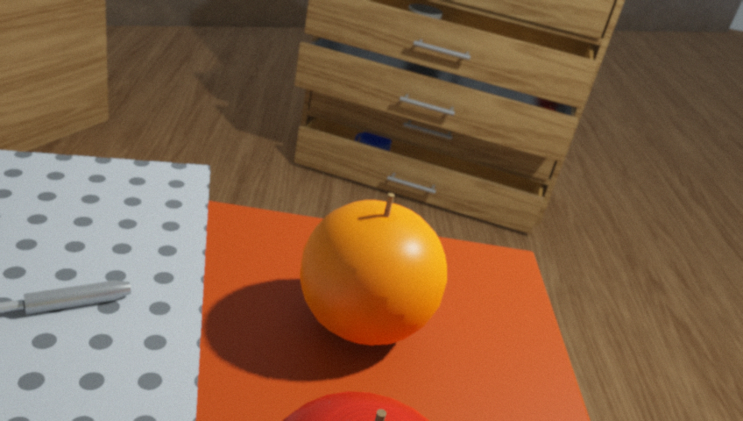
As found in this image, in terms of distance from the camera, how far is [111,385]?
0.818 feet

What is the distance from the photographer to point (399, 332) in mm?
272

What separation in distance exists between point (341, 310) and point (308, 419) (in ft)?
0.27

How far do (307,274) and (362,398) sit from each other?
89 mm

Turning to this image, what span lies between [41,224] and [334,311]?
0.513ft

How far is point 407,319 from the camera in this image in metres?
0.27

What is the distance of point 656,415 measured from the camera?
1.31 m

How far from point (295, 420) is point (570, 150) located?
2264 mm

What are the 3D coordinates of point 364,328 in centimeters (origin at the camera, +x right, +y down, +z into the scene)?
(-0.3, 4.7, 26.7)

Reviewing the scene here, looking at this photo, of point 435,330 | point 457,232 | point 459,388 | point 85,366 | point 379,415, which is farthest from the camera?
point 457,232

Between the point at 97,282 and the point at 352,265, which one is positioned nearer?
the point at 352,265

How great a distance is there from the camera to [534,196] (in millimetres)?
1713

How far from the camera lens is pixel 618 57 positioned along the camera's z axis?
343.8 centimetres

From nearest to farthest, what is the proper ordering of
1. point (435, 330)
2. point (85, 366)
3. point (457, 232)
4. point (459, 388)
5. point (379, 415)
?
1. point (379, 415)
2. point (85, 366)
3. point (459, 388)
4. point (435, 330)
5. point (457, 232)

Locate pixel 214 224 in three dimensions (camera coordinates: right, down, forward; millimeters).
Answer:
(-82, 7, 349)

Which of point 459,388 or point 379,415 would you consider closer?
point 379,415

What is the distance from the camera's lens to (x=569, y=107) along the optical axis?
1683 mm

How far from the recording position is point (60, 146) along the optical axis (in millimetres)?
1736

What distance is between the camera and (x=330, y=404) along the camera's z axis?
0.19m

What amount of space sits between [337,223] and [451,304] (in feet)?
0.28

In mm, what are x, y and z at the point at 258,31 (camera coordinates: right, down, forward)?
(-467, -738, 2770)

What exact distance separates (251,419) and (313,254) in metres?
0.07

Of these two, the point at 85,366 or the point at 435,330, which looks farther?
the point at 435,330
